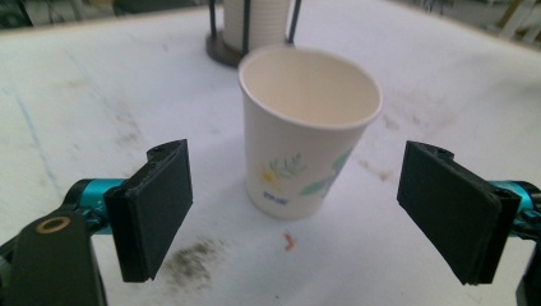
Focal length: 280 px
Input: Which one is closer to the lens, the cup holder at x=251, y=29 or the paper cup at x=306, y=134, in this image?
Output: The paper cup
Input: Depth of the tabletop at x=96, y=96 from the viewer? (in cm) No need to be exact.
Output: Approx. 24 cm
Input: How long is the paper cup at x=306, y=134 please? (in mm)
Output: Approx. 97 mm
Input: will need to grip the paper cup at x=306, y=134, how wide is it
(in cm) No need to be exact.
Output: Approx. 6 cm
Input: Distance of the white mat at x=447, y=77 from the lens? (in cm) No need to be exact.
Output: Approx. 35 cm
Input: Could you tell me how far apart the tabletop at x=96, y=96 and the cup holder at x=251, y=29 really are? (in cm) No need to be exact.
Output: Approx. 16 cm
